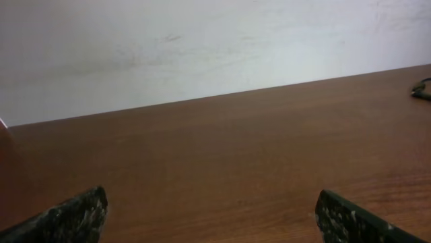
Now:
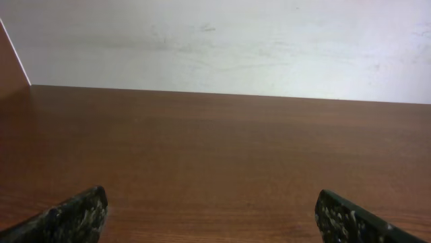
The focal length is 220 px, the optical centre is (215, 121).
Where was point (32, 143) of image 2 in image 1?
[14, 187]
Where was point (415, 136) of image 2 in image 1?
[389, 102]
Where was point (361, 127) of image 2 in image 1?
[339, 103]
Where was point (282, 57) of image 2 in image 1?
[251, 51]
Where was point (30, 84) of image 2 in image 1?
[6, 126]
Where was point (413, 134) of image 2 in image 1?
[387, 100]
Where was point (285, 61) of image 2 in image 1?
[254, 55]
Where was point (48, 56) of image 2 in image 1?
[19, 95]
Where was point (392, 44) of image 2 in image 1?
[351, 18]
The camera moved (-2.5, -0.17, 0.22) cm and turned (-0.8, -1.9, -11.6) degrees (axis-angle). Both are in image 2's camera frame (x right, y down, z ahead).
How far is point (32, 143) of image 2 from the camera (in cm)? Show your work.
Same point in image 1: (14, 187)
Lens distortion: small
With the camera's turn undone = (14, 187) rotated by (0.8, 1.9, 11.6) degrees = (19, 142)
Parallax in x = 19 - 32 = -13 px
Pixels from centre = 19 - 215 = -196 px
Depth = (focal length × move right - pixels from centre × move ahead) / parallax = (220 × (-2.5) - (-196) × 0.22) / (-13) = (-550 - (-43.12)) / (-13) = -506.88 / (-13) = 39.0 cm
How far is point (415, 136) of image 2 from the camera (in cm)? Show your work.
Same point in image 1: (389, 102)
Lens distortion: small
With the camera's turn undone = (389, 102) rotated by (0.8, 1.9, 11.6) degrees = (402, 135)
Parallax in x = 402 - 415 = -13 px
Pixels from centre = 402 - 215 = 187 px
Depth = (focal length × move right - pixels from centre × move ahead) / parallax = (220 × (-2.5) - 187 × 0.22) / (-13) = (-550 - 41.14) / (-13) = -591.14 / (-13) = 45.5 cm
